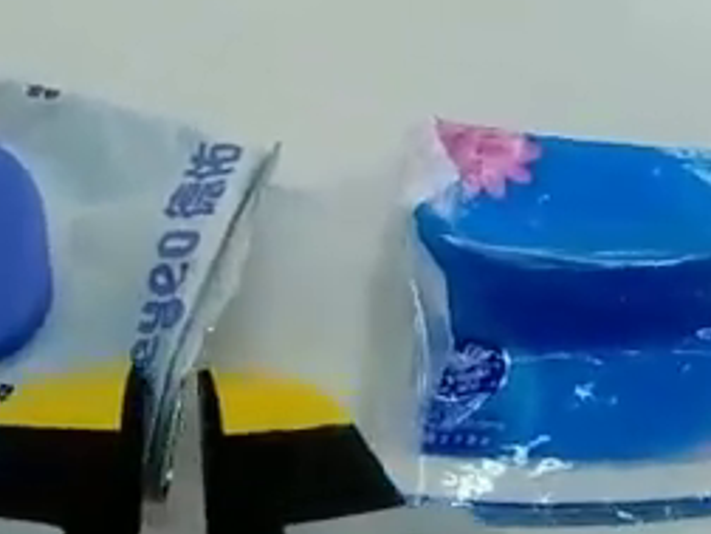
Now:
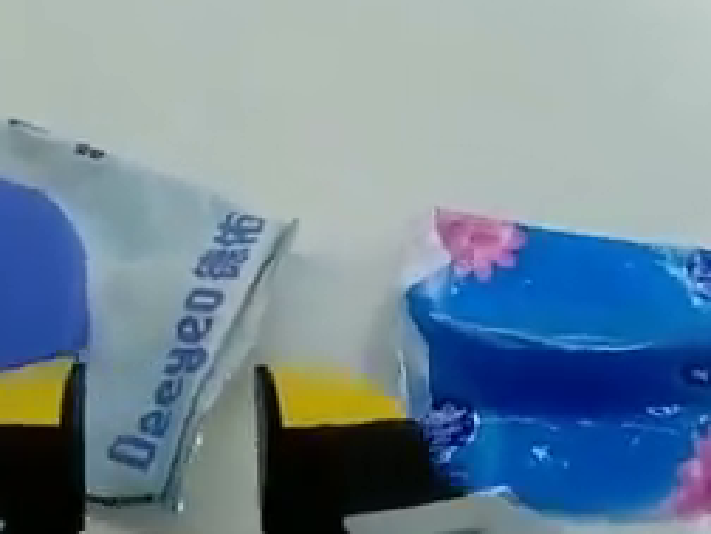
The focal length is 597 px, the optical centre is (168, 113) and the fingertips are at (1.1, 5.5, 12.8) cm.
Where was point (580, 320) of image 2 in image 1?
[610, 236]
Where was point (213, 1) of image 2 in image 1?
out of view
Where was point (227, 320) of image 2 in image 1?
[204, 265]
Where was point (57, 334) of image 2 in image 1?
[18, 298]
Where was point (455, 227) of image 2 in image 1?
[459, 139]
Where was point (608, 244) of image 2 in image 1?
[629, 150]
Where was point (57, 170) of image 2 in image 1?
[9, 116]
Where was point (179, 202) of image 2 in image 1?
[141, 135]
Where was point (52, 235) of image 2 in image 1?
[8, 188]
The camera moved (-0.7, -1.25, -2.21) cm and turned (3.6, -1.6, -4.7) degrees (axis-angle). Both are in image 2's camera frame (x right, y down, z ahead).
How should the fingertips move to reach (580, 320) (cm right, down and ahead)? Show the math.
In image 1: (610, 236)
Lens distortion: too large to triangulate
Estimated depth ≈ 14.3 cm
Right of the camera ≈ 12.7 cm
Down from the camera ≈ 6.4 cm
Offset = (right, down, depth) − fingertips = (12.7, 6.4, 14.3) − (1.1, 5.5, 12.8) = (11.6, 0.9, 1.5) cm
Would closing now pinch that exact spot? no
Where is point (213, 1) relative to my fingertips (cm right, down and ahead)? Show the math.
In image 1: out of view, so can't triangulate
Estimated depth ≈ 31.1 cm
Right of the camera = (x − centre x) × depth ÷ focal length = (213 − 168) × 31.1 ÷ 597 = 2.3 cm
Down from the camera = (y − centre y) × depth ÷ focal length = (1 − 113) × 31.1 ÷ 597 = -5.8 cm
Offset = (right, down, depth) − fingertips = (2.3, -5.8, 31.1) − (1.1, 5.5, 12.8) = (1.2, -11.3, 18.3) cm
Would closing now pinch that exact spot? no
